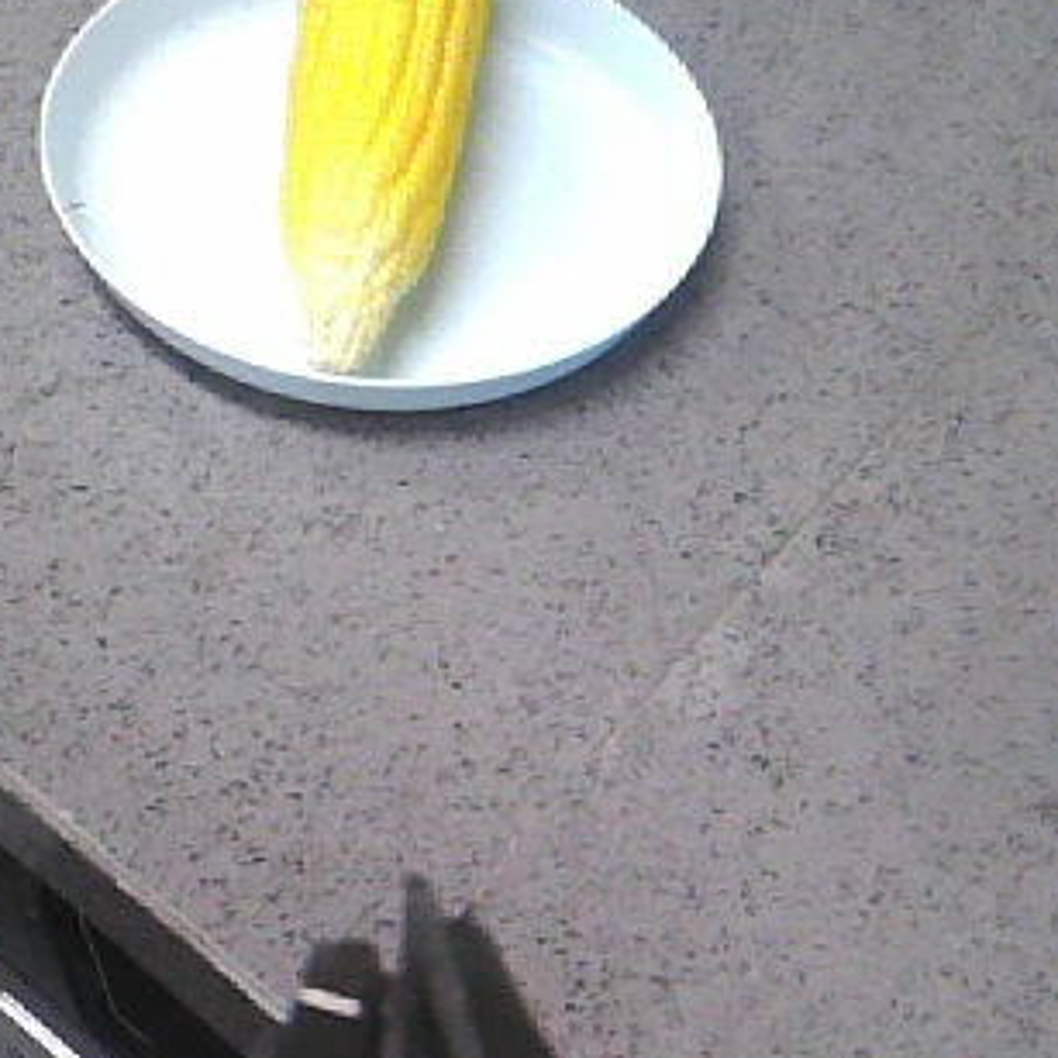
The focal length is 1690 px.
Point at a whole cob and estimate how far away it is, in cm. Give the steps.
Pixel: (391, 77)
Endpoints: (286, 76), (473, 107)
Size in the image = √((473 − 286)² + (107 − 76)²) = 190 px
True size ≈ 4.9 cm
Depth = focal length × true size ÷ size in the image = 1690 × 4.9 ÷ 190 = 43.6 cm
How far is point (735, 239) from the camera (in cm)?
47.7
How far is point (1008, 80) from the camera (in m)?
0.526
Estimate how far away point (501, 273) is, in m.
0.456
